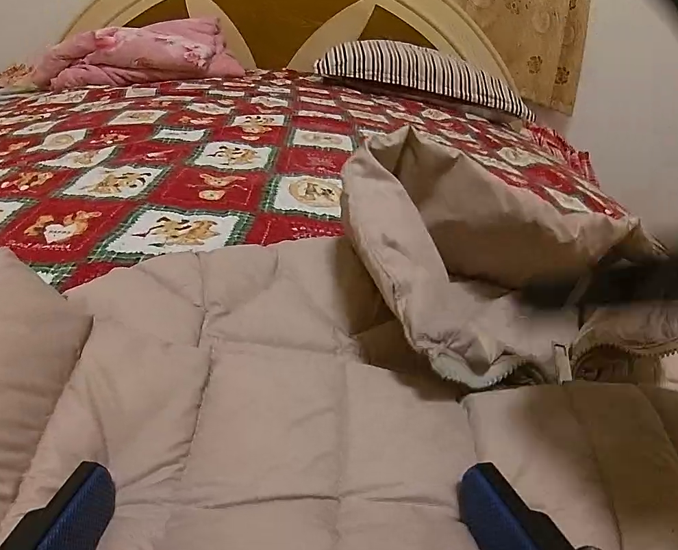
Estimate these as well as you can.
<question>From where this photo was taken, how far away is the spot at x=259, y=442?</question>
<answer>The camera is 0.115 m from the spot at x=259, y=442.</answer>
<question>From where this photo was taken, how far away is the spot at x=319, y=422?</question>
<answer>The camera is 0.126 m from the spot at x=319, y=422.</answer>
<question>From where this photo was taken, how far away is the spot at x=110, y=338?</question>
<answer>The camera is 0.139 m from the spot at x=110, y=338.</answer>
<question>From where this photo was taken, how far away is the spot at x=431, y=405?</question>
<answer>The camera is 0.140 m from the spot at x=431, y=405.</answer>
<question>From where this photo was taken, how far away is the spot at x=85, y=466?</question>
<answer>The camera is 0.085 m from the spot at x=85, y=466.</answer>
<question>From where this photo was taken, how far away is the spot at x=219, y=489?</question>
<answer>The camera is 0.099 m from the spot at x=219, y=489.</answer>
